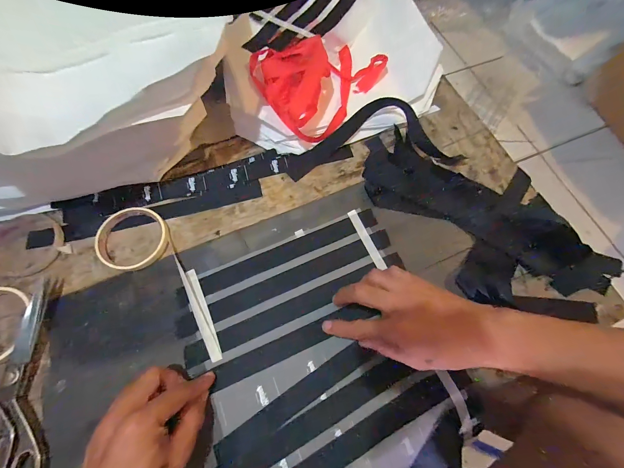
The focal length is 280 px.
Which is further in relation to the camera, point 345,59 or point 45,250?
point 345,59

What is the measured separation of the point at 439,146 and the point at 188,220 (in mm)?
388

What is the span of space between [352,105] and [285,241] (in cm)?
23.8

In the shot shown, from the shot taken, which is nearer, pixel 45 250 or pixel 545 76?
pixel 45 250

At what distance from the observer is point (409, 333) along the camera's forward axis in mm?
284

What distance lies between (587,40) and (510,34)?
22.9 centimetres

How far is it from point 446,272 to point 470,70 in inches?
39.18

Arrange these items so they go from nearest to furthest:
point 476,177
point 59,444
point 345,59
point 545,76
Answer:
point 59,444 < point 476,177 < point 345,59 < point 545,76

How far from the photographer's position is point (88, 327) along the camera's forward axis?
13.28 inches

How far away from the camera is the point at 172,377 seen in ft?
0.946

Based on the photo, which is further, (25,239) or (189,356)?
(25,239)

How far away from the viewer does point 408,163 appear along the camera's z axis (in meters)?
0.421

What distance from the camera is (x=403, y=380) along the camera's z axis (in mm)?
321

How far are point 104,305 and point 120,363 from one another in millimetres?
75

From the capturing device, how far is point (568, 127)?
1011mm

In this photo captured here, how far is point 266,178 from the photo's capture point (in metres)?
0.423

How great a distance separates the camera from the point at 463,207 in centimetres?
39.2

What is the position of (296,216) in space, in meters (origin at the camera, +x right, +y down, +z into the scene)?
(-0.022, -0.025, 0.400)

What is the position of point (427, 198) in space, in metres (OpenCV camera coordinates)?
(0.167, -0.051, 0.403)

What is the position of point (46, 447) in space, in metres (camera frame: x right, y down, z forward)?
(-0.273, 0.219, 0.288)

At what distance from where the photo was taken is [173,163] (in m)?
0.413

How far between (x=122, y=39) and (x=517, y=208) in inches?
21.34

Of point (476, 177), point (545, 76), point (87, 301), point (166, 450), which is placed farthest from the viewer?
point (545, 76)
